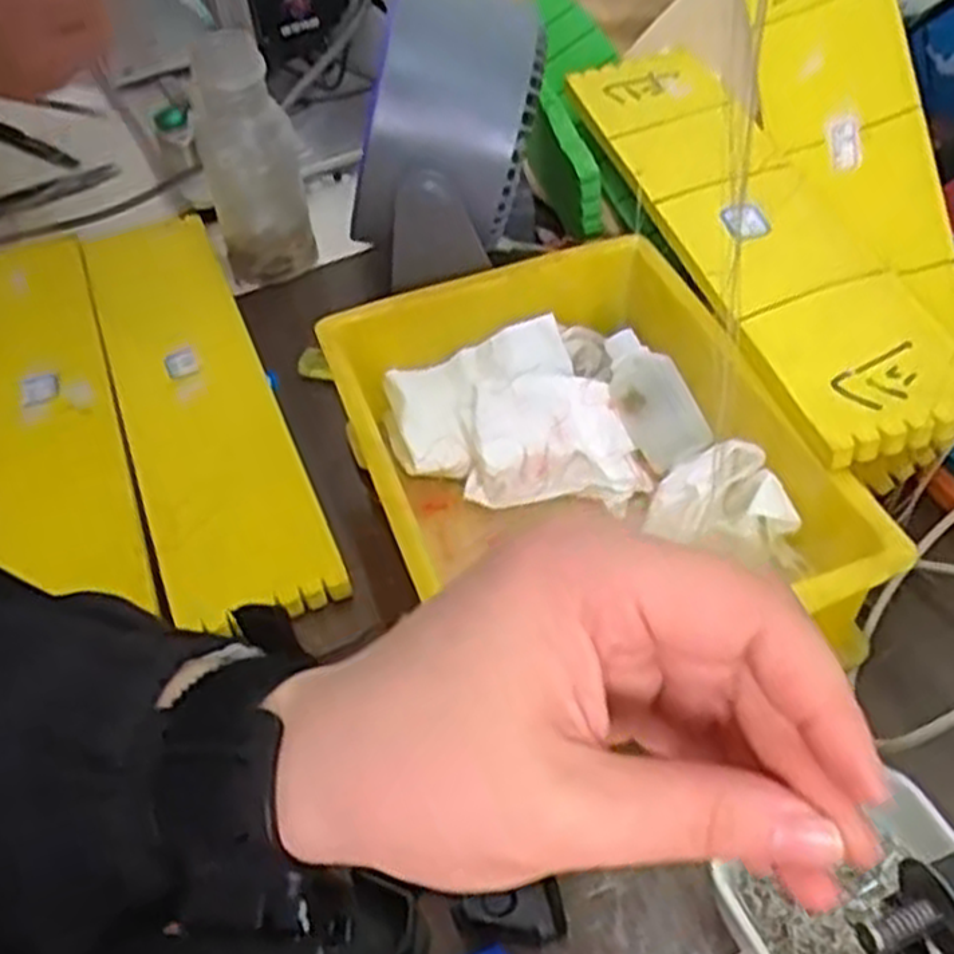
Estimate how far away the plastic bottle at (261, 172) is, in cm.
63.5
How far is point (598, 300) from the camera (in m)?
0.429
